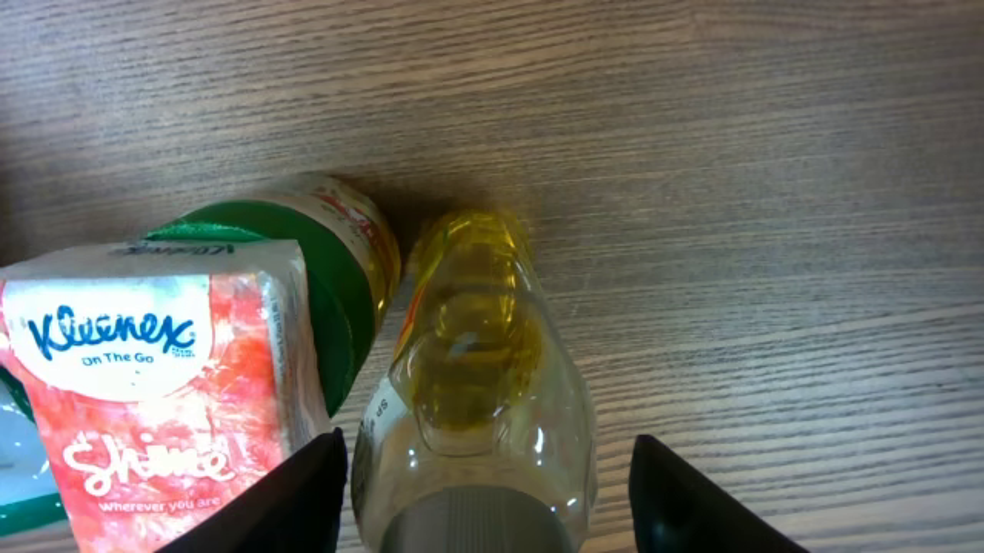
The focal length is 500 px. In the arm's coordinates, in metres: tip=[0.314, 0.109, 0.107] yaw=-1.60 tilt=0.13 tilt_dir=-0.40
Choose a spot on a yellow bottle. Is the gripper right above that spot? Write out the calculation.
Yellow bottle: pixel (477, 432)
Where the gripper would land: (485, 458)
Gap right in the picture ≈ -0.001 m
Gap up in the picture ≈ 0.005 m
Picture right, in the arm's axes = (cos(yaw), sin(yaw)) = (cos(-1.60), sin(-1.60)) = (-0.029, -1.000)
Picture up, in the arm's axes = (-sin(yaw), cos(yaw)) = (1.000, -0.029)
Move = gap right · picture right + gap up · picture up = -0.001 · (-0.029, -1.000) + 0.005 · (1.000, -0.029) = (0.005, 0.001) m
New position = tip + move = (0.314, 0.109) + (0.005, 0.001) = (0.319, 0.110) m
Length of the move = √(0.005² + 0.001²) = 0.005 m
Lined up (within 0.02 m)? 0.005 < 0.02, so yes
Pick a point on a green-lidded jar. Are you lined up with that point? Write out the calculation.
Green-lidded jar: pixel (312, 212)
Where the gripper would land: (485, 458)
Gap right in the picture ≈ -0.047 m
Gap up in the picture ≈ 0.036 m
Picture right, in the arm's axes = (cos(yaw), sin(yaw)) = (cos(-1.60), sin(-1.60)) = (-0.029, -1.000)
Picture up, in the arm's axes = (-sin(yaw), cos(yaw)) = (1.000, -0.029)
Move = gap right · picture right + gap up · picture up = -0.047 · (-0.029, -1.000) + 0.036 · (1.000, -0.029) = (0.037, 0.046) m
New position = tip + move = (0.314, 0.109) + (0.037, 0.046) = (0.351, 0.155) m
Length of the move = √(0.037² + 0.046²) = 0.059 m
Lined up (within 0.02 m)? 0.059 ≥ 0.02, so no
